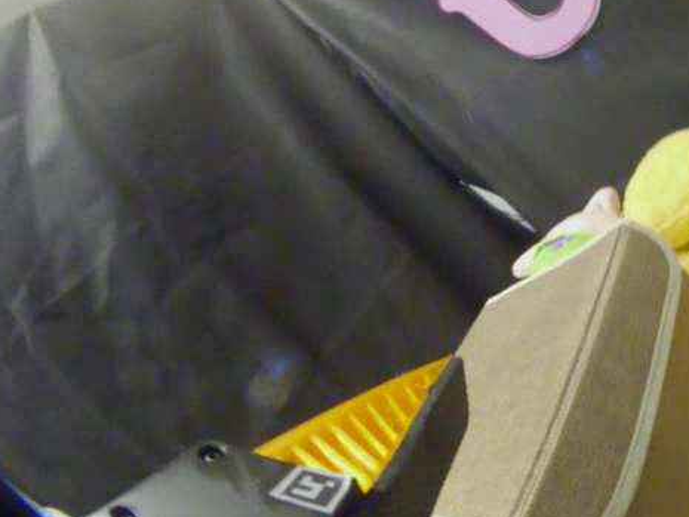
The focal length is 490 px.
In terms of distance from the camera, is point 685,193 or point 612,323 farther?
point 685,193

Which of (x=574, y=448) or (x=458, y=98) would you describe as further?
(x=458, y=98)

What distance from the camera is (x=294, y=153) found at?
39.39 inches

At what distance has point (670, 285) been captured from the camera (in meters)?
0.26

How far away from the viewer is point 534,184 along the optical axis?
104.1 centimetres

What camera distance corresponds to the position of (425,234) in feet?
3.42

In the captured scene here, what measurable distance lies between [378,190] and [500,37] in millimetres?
453

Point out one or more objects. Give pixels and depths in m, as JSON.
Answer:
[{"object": "small pink-and-green toy", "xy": [566, 236], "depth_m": 0.631}]

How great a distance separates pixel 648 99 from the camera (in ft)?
2.36

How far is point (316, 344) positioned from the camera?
0.85 m

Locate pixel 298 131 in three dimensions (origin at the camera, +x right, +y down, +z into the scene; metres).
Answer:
(-0.113, -0.298, 1.027)

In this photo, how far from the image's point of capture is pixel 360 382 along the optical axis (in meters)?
0.84

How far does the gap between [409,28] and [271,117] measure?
0.39m

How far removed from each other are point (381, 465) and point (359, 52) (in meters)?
1.18

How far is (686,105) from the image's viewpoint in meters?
0.67

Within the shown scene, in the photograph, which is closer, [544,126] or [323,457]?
[323,457]

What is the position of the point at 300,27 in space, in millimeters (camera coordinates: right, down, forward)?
(-176, -660, 1171)

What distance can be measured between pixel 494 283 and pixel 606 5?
69.3cm
